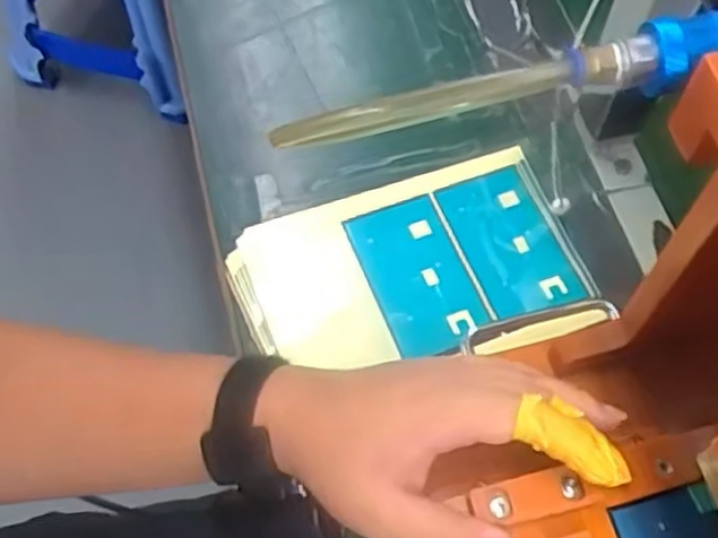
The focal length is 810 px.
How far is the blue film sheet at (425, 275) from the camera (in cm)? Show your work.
Endpoints: (387, 206), (453, 352)
Physical size ≈ 11.5 cm
Apparent size = √((453 − 387)² + (352 − 206)²) = 160 px
Distance from the camera = focal length × physical size ÷ apparent size = 810 × 11.5 ÷ 160 = 58.2 cm
